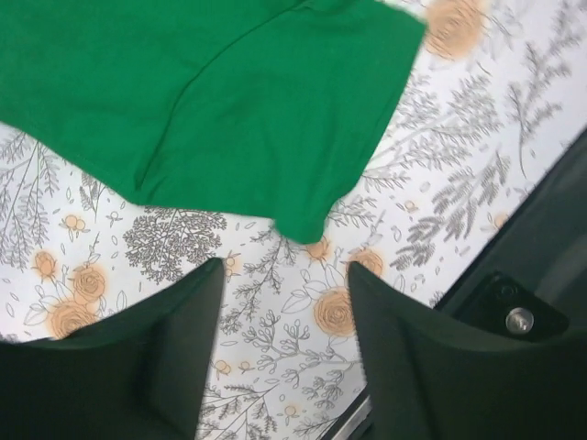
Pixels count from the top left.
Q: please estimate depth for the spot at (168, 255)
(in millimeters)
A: about 280 mm
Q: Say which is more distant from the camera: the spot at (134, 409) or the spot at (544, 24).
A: the spot at (544, 24)
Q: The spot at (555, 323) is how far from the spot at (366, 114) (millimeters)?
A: about 210 mm
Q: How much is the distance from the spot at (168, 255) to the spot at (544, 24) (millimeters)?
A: about 306 mm
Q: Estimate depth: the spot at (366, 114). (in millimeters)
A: about 248 mm
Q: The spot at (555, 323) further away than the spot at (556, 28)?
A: yes
